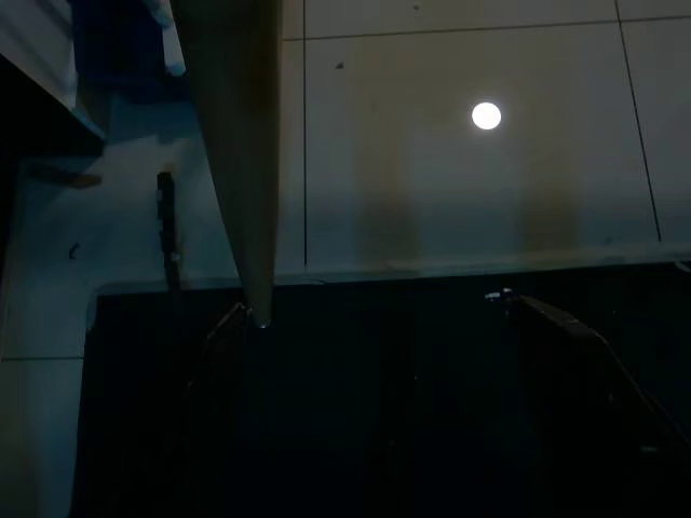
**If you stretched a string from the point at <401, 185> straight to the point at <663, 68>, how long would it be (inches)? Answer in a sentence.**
As the crow flies, the point at <401, 185> to the point at <663, 68> is 21.2 inches.

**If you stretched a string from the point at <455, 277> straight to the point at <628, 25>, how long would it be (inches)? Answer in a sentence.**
As the crow flies, the point at <455, 277> to the point at <628, 25> is 23.6 inches.

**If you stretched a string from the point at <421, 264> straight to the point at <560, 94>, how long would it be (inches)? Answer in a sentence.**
As the crow flies, the point at <421, 264> to the point at <560, 94> is 16.5 inches.

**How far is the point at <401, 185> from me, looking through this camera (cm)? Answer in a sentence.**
From where the picture was taken, the point at <401, 185> is about 78.3 centimetres away.

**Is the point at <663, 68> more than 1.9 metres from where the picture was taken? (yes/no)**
no

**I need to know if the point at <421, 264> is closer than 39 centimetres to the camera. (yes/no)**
no

